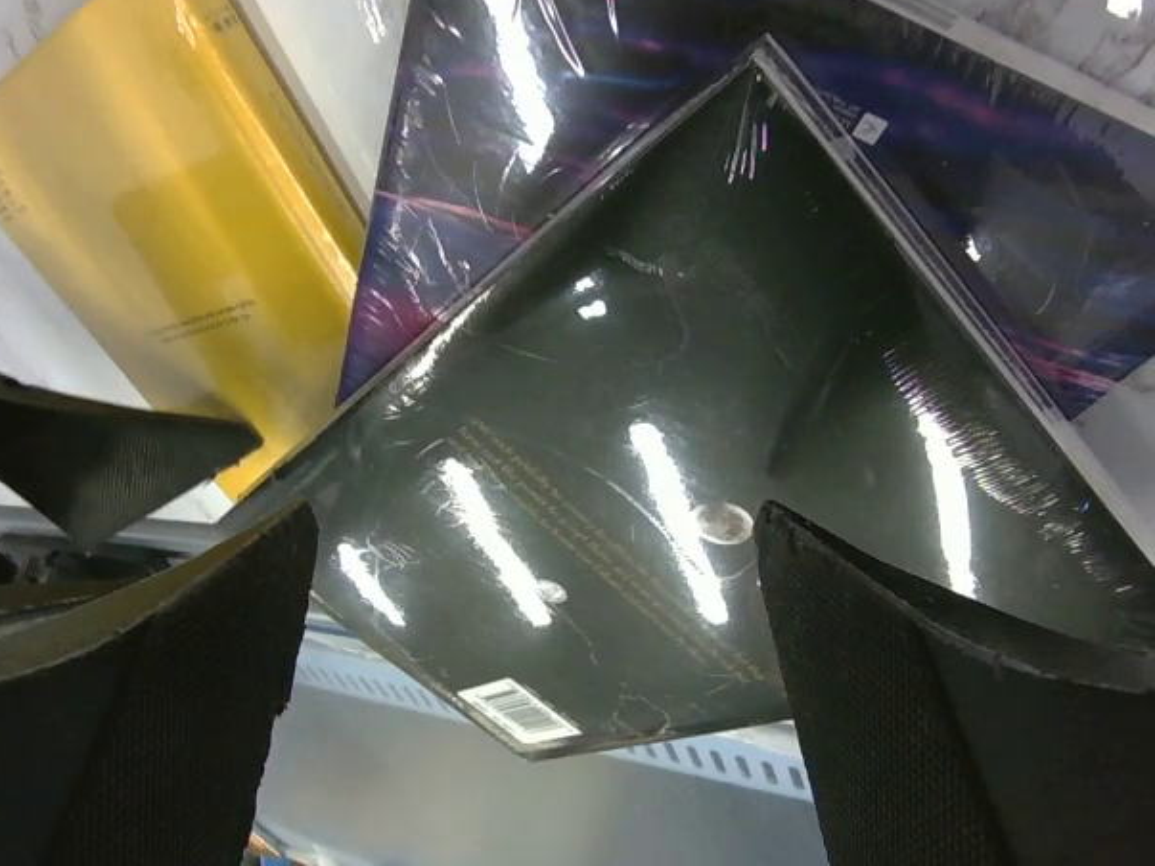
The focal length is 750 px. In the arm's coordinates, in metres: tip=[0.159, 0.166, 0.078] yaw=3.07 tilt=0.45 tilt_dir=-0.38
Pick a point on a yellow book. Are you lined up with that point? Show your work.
Yellow book: pixel (144, 158)
Going straight down, the gripper lands at: (572, 439)
Gap right in the image ≈ -0.144 m
Gap up in the image ≈ 0.027 m
Image right, in the arm's axes = (cos(yaw), sin(yaw)) = (cos(3.07), sin(3.07)) = (-0.997, 0.072)
Image up, in the arm's axes = (-sin(yaw), cos(yaw)) = (-0.072, -0.997)
Move = gap right · image right + gap up · image up = -0.144 · (-0.997, 0.072) + 0.027 · (-0.072, -0.997) = (0.142, -0.037) m
Target = tip + move = (0.159, 0.166) + (0.142, -0.037) = (0.301, 0.129) m
Distance to move = √(0.142² + (-0.037)²) = 0.147 m
Lined up (within 0.02 m)? 0.147 ≥ 0.02, so no
